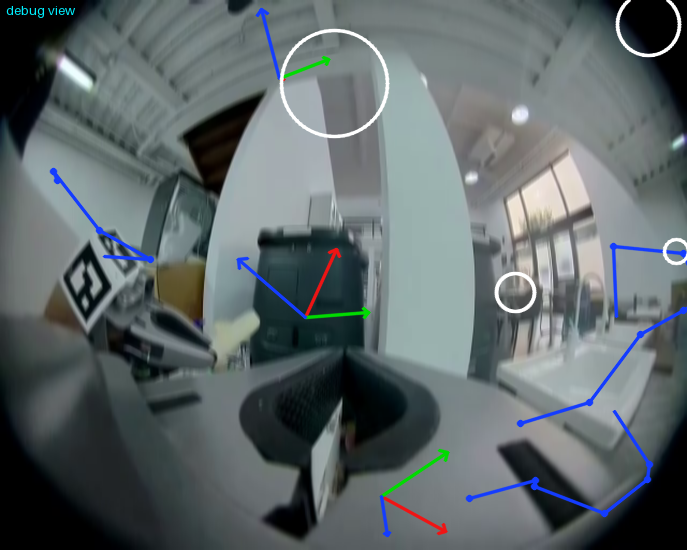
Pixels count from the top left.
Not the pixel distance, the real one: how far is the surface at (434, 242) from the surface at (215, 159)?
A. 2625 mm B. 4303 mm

A

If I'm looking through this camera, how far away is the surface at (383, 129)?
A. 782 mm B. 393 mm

B

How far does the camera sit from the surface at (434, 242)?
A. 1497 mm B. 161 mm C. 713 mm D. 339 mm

D

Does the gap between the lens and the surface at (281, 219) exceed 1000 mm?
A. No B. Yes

B

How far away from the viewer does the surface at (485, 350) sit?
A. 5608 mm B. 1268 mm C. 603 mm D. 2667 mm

C

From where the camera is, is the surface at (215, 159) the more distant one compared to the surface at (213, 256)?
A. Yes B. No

A

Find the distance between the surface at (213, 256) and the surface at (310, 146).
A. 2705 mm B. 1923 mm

B

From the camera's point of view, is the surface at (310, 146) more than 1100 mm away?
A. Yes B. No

A

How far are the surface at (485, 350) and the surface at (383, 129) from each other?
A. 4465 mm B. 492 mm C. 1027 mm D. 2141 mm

C

